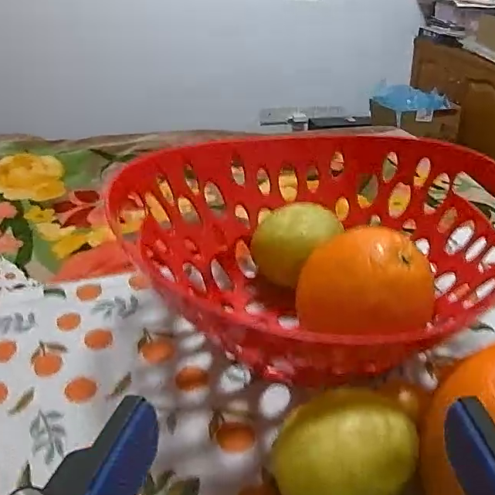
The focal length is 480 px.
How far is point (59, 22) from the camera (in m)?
1.56
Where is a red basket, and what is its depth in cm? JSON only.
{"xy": [184, 222], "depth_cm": 31.3}
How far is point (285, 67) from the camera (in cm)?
201.1
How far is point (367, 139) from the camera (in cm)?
35.7
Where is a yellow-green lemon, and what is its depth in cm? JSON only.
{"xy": [344, 451], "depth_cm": 17.6}
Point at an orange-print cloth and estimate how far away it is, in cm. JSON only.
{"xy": [38, 384], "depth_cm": 25.4}
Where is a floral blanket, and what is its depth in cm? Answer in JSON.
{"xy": [15, 206], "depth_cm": 93.0}
